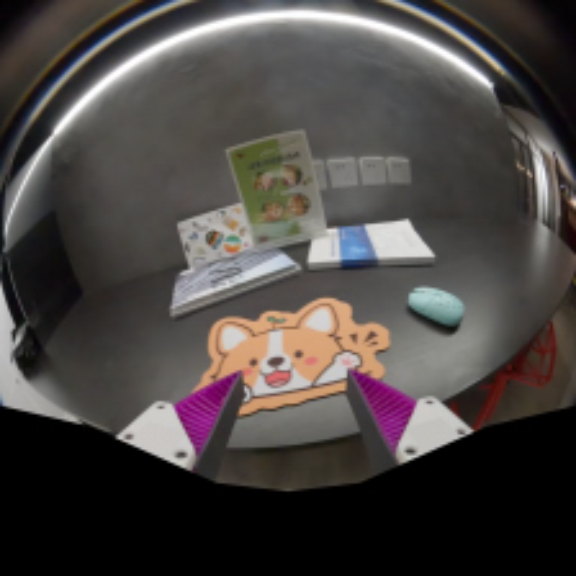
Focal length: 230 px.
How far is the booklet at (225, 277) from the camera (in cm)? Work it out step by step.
True size ≈ 30.2 cm
Edges: (172, 297), (286, 255)
Size in the image = √((286 - 172)² + (297 - 255)²) = 121 px
Depth = focal length × true size / size in the image = 230 × 30.2 / 121 = 57.4 cm
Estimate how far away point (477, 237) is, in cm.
51.8
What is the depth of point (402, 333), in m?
0.296
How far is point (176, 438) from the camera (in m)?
0.067
